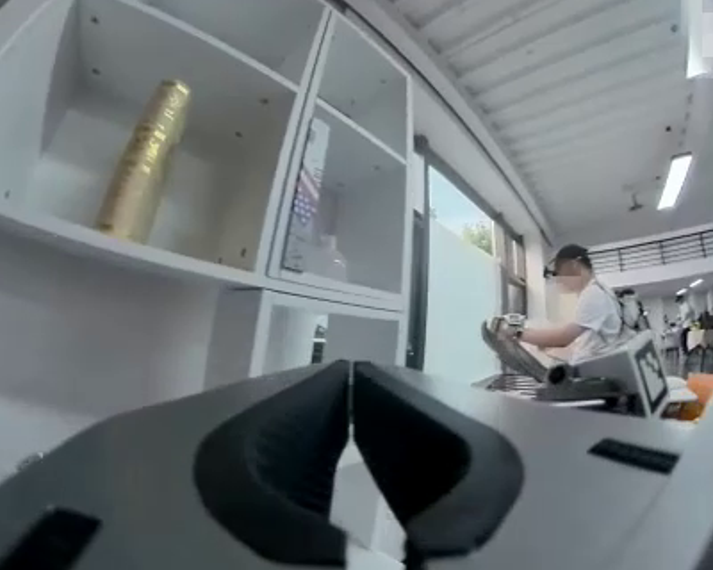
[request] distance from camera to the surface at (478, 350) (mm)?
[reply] 2435
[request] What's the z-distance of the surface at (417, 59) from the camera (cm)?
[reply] 120
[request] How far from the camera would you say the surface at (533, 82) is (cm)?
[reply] 139
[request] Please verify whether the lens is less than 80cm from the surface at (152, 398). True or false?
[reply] True.
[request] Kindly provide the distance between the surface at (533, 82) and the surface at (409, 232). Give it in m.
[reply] 1.94
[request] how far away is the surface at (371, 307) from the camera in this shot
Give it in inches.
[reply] 18
